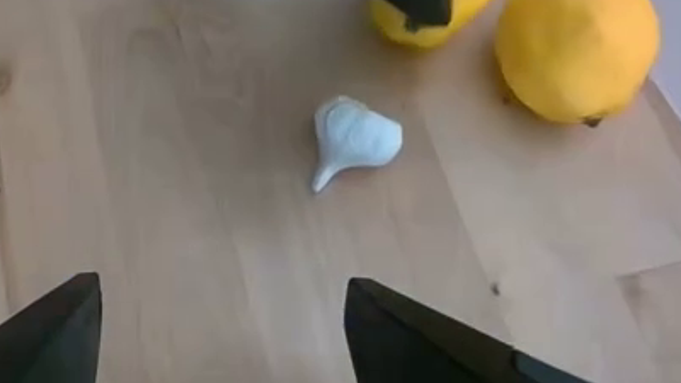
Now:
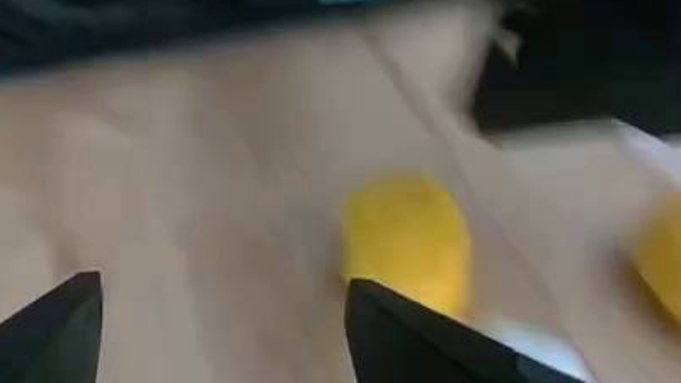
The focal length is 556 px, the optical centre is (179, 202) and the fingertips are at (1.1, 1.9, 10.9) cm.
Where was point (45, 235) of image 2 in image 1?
out of view
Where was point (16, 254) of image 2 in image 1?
out of view
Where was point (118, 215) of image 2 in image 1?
[28, 9]
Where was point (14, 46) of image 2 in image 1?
out of view
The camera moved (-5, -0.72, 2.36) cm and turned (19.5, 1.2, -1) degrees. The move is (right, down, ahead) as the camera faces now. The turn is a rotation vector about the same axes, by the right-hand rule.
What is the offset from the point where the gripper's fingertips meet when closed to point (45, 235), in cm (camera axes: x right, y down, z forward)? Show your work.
Match in image 1: out of view, so can't triangulate
Depth ≈ 25.4 cm
Right of the camera = (x − centre x) × depth ÷ focal length = (45 − 179) × 25.4 ÷ 556 = -6.1 cm
Down from the camera = (y − centre y) × depth ÷ focal length = (235 − 202) × 25.4 ÷ 556 = 1.5 cm
From the fingertips = (right, down, depth) − fingertips = (-6.1, 1.5, 25.4) − (1.1, 1.9, 10.9) = (-7.2, -0.4, 14.5) cm
If I closed now, would that point be between the fingertips? no
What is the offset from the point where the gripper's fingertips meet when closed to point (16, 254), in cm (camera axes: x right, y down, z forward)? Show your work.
Match in image 1: out of view, so can't triangulate
Depth ≈ 24.8 cm
Right of the camera = (x − centre x) × depth ÷ focal length = (16 − 179) × 24.8 ÷ 556 = -7.3 cm
Down from the camera = (y − centre y) × depth ÷ focal length = (254 − 202) × 24.8 ÷ 556 = 2.3 cm
From the fingertips = (right, down, depth) − fingertips = (-7.3, 2.3, 24.8) − (1.1, 1.9, 10.9) = (-8.4, 0.4, 13.9) cm
If I closed now, would that point be between the fingertips? no
